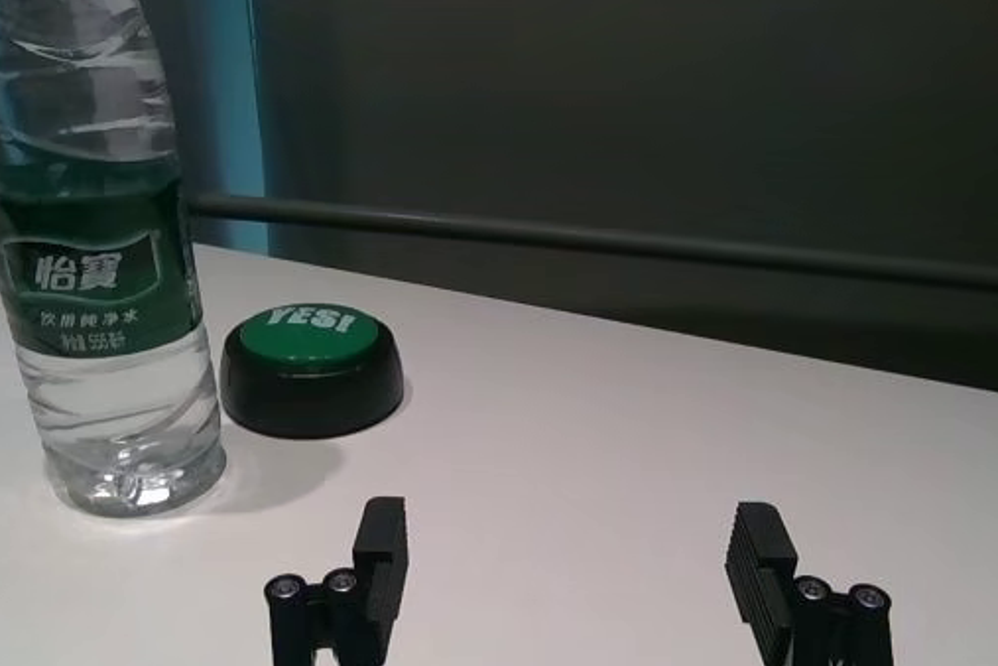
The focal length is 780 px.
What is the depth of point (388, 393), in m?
0.354
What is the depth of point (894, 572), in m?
0.289
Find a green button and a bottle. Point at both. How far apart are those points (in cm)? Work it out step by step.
Green button: pixel (313, 337), depth ≈ 34.3 cm
Bottle: pixel (48, 58), depth ≈ 21.0 cm
Gap in the image plane ≈ 7.2 cm
Depth gap = 34.3 - 21.0 = 13.3 cm
Straight-line distance = √(gap in the image plane² + depth gap²) = √(7.2² + 13.3²) = 15.1 cm
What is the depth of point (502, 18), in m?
0.755
